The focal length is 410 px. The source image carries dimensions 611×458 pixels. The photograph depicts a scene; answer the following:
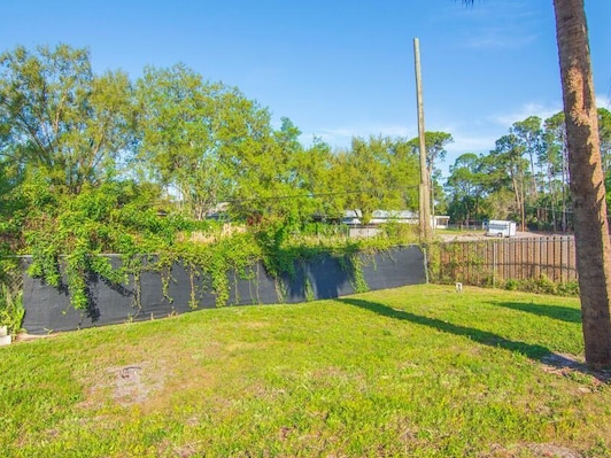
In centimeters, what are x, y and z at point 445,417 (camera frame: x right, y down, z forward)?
(92, 125, 281)

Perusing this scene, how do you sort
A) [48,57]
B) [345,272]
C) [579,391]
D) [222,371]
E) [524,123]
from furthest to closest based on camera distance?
[524,123]
[48,57]
[345,272]
[222,371]
[579,391]

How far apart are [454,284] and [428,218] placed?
193 centimetres

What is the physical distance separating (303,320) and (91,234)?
3.58 meters

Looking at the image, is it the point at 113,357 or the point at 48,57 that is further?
the point at 48,57

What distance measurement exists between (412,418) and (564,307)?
5.81 m

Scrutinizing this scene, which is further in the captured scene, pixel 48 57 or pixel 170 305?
pixel 48 57

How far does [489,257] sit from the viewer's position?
11.0 meters

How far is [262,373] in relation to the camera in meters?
3.77

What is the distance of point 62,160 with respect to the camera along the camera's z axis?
53.6ft

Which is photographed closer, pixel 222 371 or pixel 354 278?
pixel 222 371

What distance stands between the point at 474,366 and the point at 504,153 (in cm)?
5362

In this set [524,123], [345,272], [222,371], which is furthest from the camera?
[524,123]

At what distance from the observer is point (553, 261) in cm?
1007

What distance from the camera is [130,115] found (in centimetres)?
1717

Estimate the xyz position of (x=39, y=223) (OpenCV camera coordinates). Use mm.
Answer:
(-3975, -87, 6027)

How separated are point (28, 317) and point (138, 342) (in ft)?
6.61

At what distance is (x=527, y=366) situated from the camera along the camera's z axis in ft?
12.7

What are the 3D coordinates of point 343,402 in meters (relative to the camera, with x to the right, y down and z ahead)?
(0.28, 1.27, 3.07)

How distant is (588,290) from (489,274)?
7.66m

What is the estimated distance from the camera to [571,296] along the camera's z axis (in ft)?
30.1

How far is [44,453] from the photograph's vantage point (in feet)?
7.73

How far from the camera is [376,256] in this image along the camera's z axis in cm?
1091
